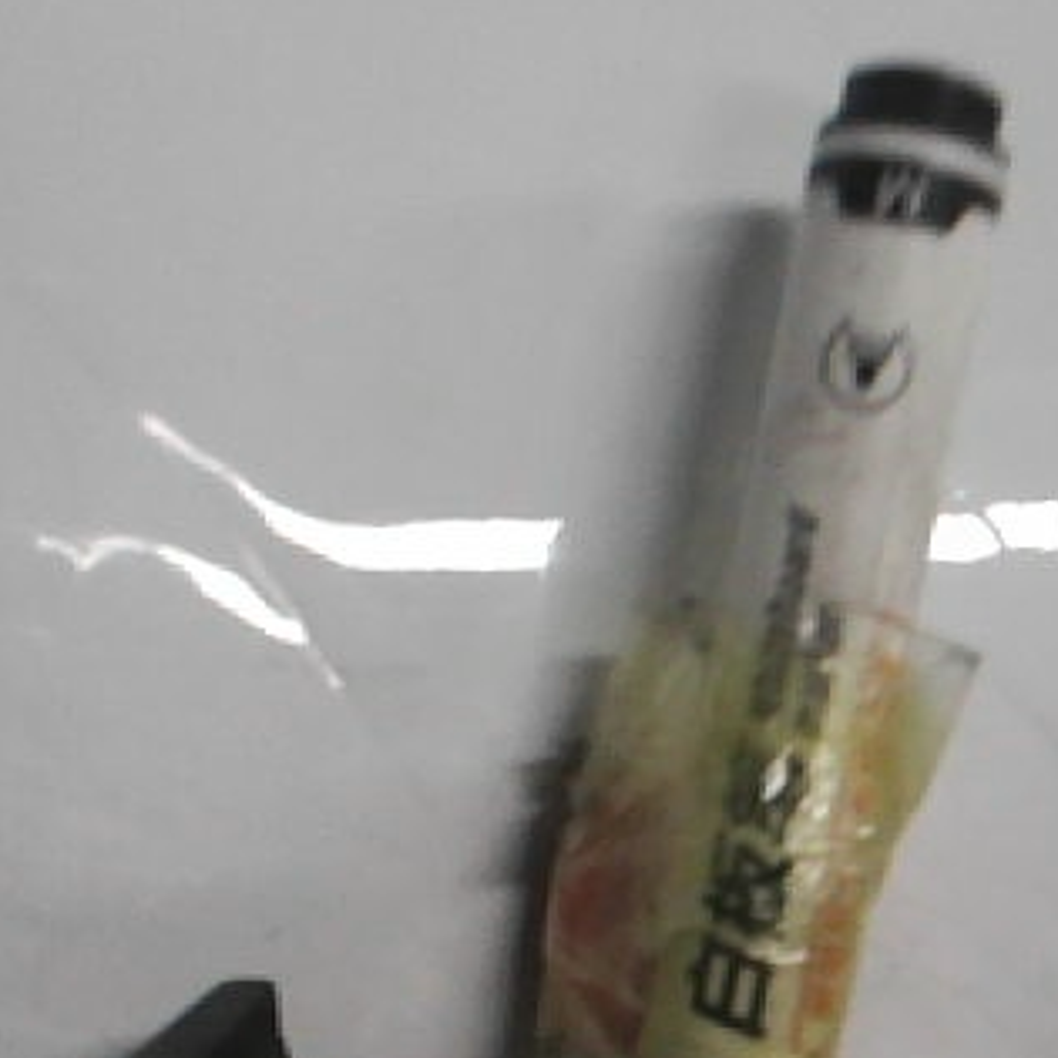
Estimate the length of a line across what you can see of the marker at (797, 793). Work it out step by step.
Actual size: about 1.6 cm
Endpoints: (697, 777), (903, 810)
Size in pixels = sqrt((903 - 697)^2 + (810 - 777)^2) = 209 px
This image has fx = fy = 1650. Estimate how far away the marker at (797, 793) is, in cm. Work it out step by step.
Depth = focal length * actual size / size in pixels = 1650 * 1.6 / 209 = 12.6 cm
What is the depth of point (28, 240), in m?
0.115
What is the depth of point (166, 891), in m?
0.127
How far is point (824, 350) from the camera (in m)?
0.119
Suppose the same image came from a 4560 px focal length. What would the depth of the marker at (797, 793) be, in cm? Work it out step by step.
Depth = focal length * actual size / size in pixels = 4560 * 1.6 / 209 = 34.9 cm
